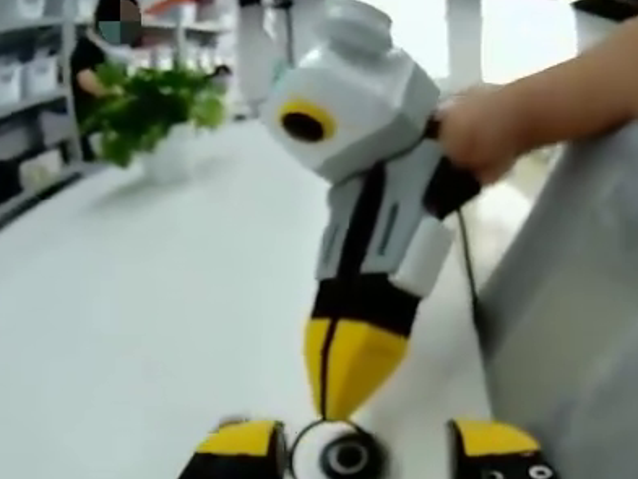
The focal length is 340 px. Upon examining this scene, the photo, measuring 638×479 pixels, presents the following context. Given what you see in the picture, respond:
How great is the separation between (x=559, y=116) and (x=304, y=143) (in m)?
0.163

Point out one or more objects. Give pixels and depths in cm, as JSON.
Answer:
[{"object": "small metal wheel", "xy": [338, 460], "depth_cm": 14.8}]

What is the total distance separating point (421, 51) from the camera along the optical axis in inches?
157.55

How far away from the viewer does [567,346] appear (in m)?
0.174

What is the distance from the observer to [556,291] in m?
0.203

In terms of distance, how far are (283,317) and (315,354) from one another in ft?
0.438

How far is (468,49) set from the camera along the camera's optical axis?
3.833 metres

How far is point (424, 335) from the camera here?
9.69 inches

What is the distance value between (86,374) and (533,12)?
5.474m

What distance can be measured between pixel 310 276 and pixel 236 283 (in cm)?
7.7

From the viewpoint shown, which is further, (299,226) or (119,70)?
(119,70)

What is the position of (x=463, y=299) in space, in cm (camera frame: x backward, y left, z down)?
(-27.8, -12.5, 5.2)

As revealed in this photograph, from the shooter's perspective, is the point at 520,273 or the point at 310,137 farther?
the point at 520,273

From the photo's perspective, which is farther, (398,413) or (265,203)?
(265,203)

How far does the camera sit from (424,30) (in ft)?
12.751

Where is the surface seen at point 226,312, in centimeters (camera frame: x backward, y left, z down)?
(-29.9, 8.4, 6.5)

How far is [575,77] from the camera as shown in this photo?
0.160 metres

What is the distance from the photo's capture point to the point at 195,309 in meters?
0.307
